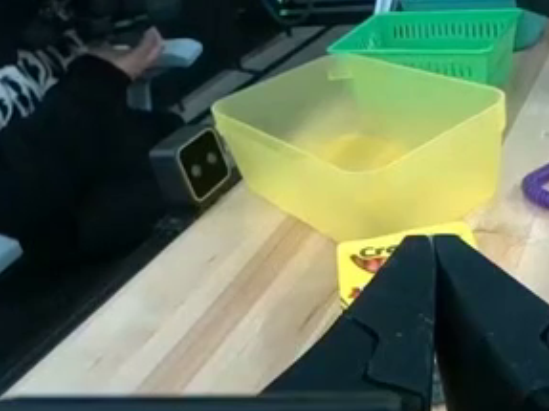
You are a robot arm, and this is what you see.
Query: I'd like to know which is nearer the camera: the spot at (x=532, y=81) or the spot at (x=467, y=94).
Result: The spot at (x=467, y=94).
Query: Can you tell how far the spot at (x=479, y=132) is from the camera? Roughly is fine.
Result: Approx. 0.35 m.
Query: What's the camera depth reading for the spot at (x=377, y=106)? Roughly is fine.
Result: Approx. 0.48 m.
Query: In this picture, how far from the camera is the spot at (x=481, y=346)? Roughly is fine.
Result: Approx. 0.07 m.
Query: Of the spot at (x=257, y=337) and the spot at (x=527, y=43), which one is farther from the camera?
Result: The spot at (x=527, y=43).
Query: How far is the spot at (x=532, y=81) located from the spot at (x=479, y=132)? Roughly is fine.
Result: Approx. 0.22 m.
